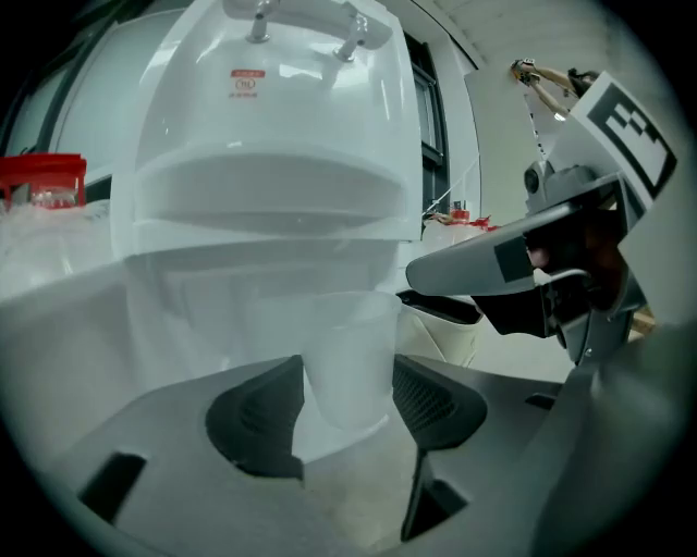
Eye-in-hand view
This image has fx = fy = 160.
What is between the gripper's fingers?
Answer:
A translucent plastic cup
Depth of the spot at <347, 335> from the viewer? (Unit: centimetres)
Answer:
6.7 cm
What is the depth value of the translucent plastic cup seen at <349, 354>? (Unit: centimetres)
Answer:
6.8 cm
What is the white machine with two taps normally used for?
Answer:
Dispensing drinking water
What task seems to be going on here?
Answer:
Handling a cup at a water dispenser
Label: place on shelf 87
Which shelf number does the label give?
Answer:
The label says shelf 87.
